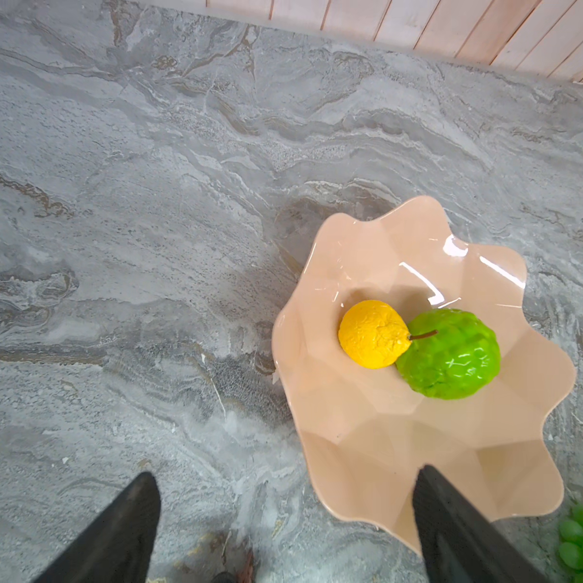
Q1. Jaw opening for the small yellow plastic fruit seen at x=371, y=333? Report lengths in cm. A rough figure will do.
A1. approximately 5cm

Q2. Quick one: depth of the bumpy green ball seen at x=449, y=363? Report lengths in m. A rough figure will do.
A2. approximately 0.24m

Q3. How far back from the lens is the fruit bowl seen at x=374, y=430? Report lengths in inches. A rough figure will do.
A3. approximately 11in

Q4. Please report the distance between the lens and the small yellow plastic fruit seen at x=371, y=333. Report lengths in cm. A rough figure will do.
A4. approximately 25cm

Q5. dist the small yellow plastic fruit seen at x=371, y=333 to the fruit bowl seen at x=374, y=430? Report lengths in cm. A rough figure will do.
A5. approximately 8cm

